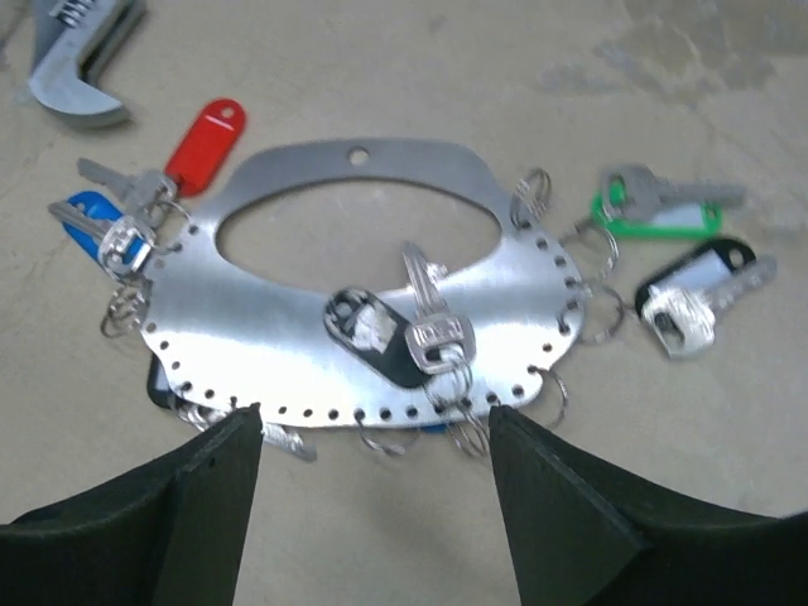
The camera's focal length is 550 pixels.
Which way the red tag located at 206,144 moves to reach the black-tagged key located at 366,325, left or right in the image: right.
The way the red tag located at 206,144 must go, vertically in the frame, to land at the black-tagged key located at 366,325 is down.
